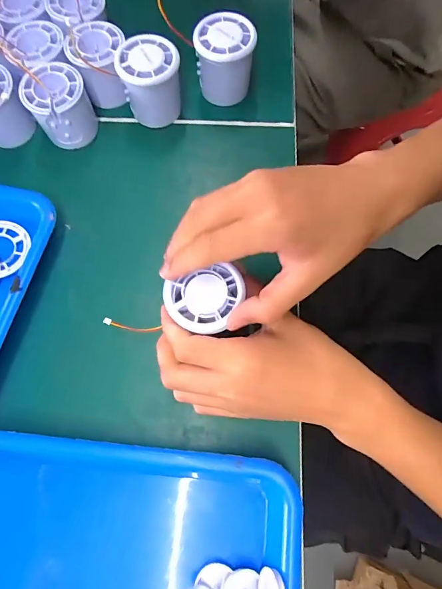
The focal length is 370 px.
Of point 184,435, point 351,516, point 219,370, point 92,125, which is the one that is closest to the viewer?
point 219,370

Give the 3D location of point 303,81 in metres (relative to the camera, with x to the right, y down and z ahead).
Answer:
(0.142, -0.366, 0.638)

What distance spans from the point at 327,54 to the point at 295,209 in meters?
0.58

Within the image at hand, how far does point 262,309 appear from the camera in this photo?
0.24 metres

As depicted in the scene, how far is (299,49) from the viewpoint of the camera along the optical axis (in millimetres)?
637

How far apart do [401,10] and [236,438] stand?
601 millimetres

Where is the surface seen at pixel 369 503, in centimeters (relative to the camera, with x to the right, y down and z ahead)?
(17.8, 25.1, 44.5)

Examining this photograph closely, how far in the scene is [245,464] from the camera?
262 mm

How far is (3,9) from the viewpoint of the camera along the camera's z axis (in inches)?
13.95

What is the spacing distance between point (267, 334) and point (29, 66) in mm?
319

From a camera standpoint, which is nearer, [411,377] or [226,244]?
[226,244]

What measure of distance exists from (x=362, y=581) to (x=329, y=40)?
1065 mm

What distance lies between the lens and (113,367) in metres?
0.32

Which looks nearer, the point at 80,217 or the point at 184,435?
the point at 184,435

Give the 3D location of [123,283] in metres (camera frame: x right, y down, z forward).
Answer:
(-0.090, -0.010, 0.342)

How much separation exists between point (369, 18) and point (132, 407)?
65.9 centimetres

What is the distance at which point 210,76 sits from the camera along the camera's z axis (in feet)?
1.17

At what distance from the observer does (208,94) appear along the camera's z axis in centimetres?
37.7

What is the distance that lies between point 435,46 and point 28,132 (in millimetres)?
581

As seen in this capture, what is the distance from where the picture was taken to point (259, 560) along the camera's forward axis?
0.846ft

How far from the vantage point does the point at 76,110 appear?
0.34 metres

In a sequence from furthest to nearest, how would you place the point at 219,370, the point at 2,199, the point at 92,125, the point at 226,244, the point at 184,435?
the point at 92,125 → the point at 2,199 → the point at 184,435 → the point at 219,370 → the point at 226,244
